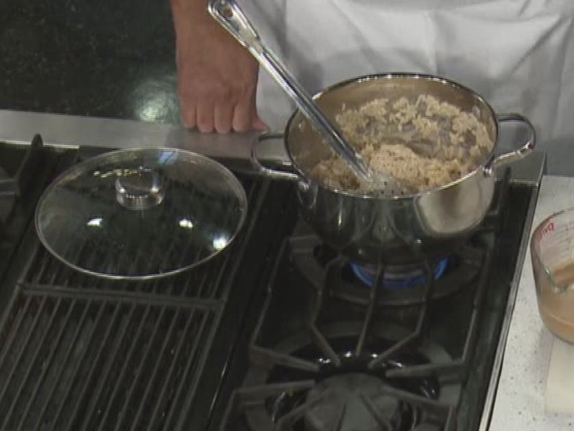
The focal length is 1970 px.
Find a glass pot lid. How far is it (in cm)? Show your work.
Position in the image: (141, 213)
Edges: (36, 223), (244, 202)
Size in the image = sqrt((244 - 36)**2 + (223 - 202)**2) = 209 px
Real size ~ 21.3 cm
Distance from the camera = focal length * real size / size in the image = 1970 * 21.3 / 209 = 200.8 cm
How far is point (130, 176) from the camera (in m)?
2.03
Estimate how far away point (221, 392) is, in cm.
186.2
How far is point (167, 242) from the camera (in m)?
1.99
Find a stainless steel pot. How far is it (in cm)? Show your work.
Position in the image: (392, 214)
Edges: (263, 172), (531, 151)
Size in the image = sqrt((531 - 263)**2 + (172 - 151)**2) = 269 px
Real size ~ 26.2 cm
Distance from the camera = focal length * real size / size in the image = 1970 * 26.2 / 269 = 191.9 cm
